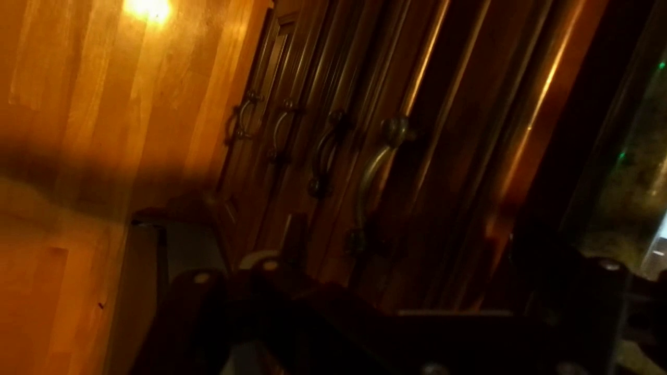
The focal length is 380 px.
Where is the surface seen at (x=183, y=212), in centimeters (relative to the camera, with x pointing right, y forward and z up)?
(-38.1, 95.3, -5.8)

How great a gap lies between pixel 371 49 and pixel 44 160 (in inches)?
31.17

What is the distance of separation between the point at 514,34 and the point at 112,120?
0.887 meters

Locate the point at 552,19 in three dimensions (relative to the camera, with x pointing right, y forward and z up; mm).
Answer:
(99, 176, 78)

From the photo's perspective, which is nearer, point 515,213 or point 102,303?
point 515,213

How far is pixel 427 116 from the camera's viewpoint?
0.789 ft

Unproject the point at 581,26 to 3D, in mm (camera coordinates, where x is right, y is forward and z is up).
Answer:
(110, 172, 73)

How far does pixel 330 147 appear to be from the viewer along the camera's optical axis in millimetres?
428

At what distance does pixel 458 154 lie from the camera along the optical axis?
0.209 meters

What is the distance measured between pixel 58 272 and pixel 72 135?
12.91 inches

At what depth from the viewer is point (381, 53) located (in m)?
0.378

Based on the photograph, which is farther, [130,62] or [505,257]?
[130,62]

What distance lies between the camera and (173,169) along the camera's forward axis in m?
0.937

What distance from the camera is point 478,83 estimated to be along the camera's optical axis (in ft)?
0.680

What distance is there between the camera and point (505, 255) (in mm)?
182

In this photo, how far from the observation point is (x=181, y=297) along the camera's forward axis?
0.100 metres

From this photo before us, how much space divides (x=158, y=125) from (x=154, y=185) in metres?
0.146

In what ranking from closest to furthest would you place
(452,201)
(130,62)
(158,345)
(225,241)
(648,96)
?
(158,345)
(648,96)
(452,201)
(225,241)
(130,62)

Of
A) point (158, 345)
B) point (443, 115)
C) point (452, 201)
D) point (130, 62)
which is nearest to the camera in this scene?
point (158, 345)

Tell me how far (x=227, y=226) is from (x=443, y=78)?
616 millimetres

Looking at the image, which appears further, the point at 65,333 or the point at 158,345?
the point at 65,333

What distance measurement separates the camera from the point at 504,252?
0.182 m

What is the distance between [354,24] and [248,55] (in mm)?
552
